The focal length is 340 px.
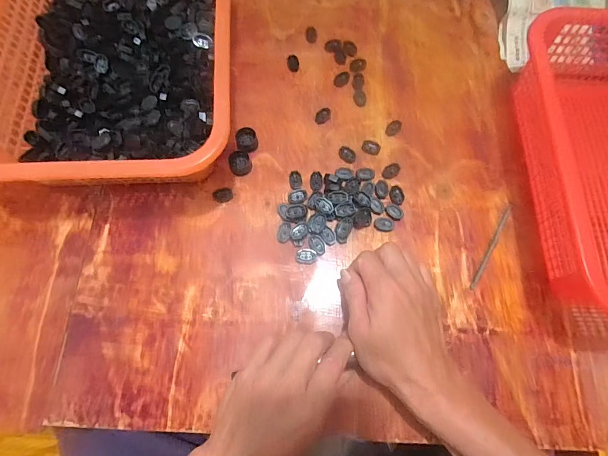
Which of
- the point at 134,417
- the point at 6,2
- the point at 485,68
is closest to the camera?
the point at 134,417

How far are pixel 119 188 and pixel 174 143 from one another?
90 mm

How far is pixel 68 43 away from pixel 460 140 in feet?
1.58

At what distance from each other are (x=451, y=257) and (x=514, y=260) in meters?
0.07

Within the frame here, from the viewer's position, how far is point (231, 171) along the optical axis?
1.312 ft

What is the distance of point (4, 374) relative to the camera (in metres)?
0.33

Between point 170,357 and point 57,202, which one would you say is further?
point 57,202

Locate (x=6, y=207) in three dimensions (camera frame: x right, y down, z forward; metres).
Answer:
(-0.329, -0.022, 0.382)

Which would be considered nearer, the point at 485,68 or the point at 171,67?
the point at 171,67

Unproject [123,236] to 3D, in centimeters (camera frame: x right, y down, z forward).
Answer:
(-19.8, 0.9, 37.9)

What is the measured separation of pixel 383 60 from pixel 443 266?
0.28 m

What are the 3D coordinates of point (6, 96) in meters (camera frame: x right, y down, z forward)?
(-0.311, -0.138, 0.360)

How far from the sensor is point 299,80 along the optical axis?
44.3 centimetres

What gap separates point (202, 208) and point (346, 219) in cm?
16.3

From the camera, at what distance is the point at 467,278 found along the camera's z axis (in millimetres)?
370

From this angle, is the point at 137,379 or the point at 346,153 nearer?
the point at 137,379

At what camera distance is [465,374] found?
1.114 ft

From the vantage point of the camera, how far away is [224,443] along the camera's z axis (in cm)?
27.6

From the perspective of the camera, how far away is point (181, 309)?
35.7 cm

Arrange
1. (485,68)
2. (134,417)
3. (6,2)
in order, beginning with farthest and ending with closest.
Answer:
(485,68) > (6,2) > (134,417)

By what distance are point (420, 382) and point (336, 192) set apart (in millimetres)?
203

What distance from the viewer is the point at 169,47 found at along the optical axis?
411 mm

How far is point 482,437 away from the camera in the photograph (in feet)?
0.89
